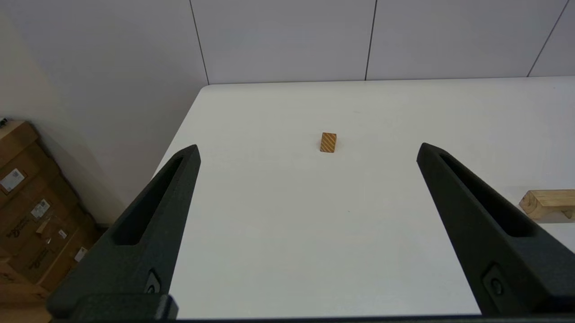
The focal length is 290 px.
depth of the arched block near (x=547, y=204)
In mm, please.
Approximately 373mm
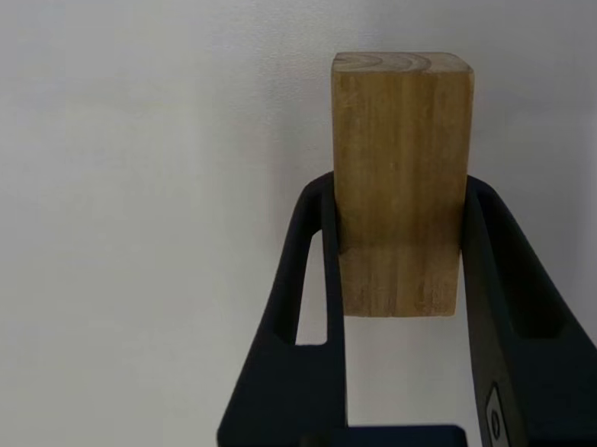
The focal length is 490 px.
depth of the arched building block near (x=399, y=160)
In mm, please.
Approximately 102mm
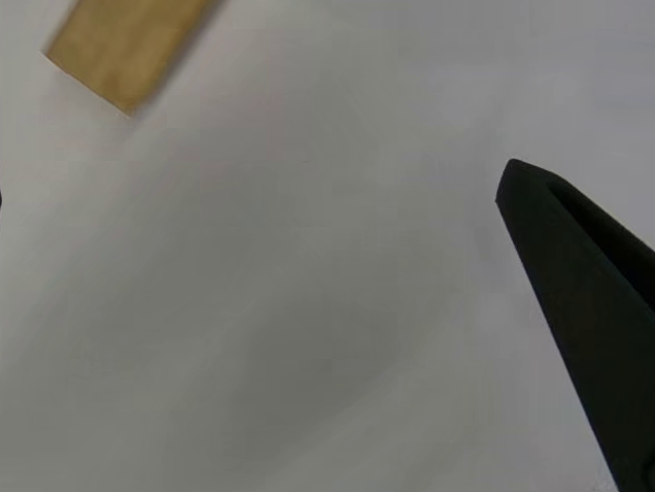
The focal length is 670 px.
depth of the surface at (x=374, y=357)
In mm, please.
Approximately 246mm
